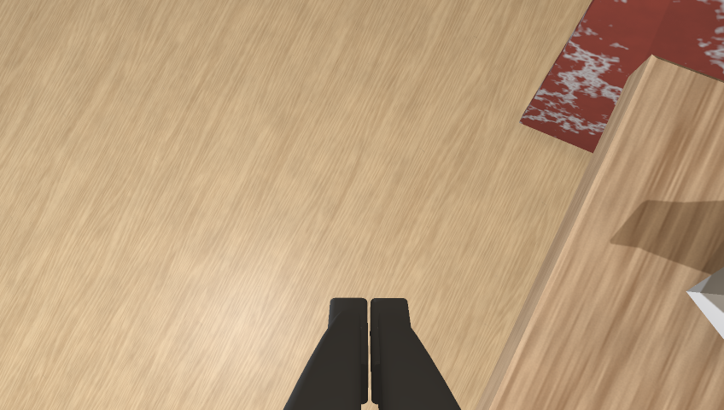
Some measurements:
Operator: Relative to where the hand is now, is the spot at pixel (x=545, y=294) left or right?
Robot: Right!
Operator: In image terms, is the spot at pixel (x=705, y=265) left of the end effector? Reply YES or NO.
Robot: NO
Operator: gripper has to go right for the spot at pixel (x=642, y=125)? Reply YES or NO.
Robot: YES
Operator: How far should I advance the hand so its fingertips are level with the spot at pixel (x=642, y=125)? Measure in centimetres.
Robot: 8.7 centimetres or so.
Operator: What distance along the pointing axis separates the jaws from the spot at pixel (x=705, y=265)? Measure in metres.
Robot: I'd say 0.051 metres.
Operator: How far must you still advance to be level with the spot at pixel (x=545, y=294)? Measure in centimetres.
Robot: 5.3 centimetres more.
